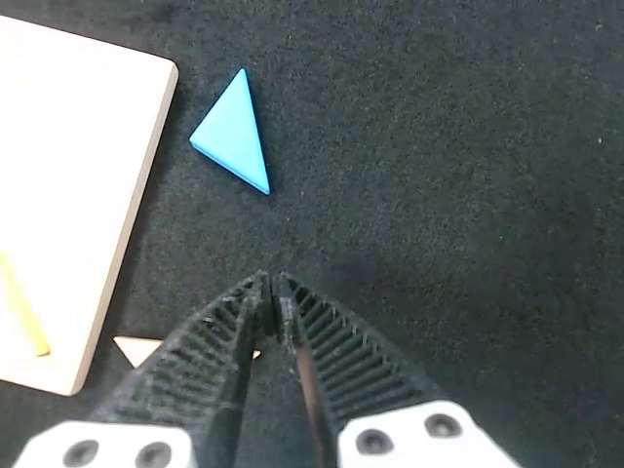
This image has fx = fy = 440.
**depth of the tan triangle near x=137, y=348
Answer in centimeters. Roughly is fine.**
Estimated at 15 cm.

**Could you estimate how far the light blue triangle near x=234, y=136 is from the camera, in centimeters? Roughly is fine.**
Estimated at 16 cm.

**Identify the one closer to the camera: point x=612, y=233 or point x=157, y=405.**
Going with point x=157, y=405.

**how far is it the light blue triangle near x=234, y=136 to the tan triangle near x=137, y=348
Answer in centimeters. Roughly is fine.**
~8 cm

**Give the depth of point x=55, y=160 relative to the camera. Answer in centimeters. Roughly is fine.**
Maybe 16 cm.

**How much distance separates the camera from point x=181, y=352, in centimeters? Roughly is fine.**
The camera is 10 cm from point x=181, y=352.

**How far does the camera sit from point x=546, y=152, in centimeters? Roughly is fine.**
Estimated at 17 cm.

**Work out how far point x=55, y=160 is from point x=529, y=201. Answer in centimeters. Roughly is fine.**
About 17 cm apart.

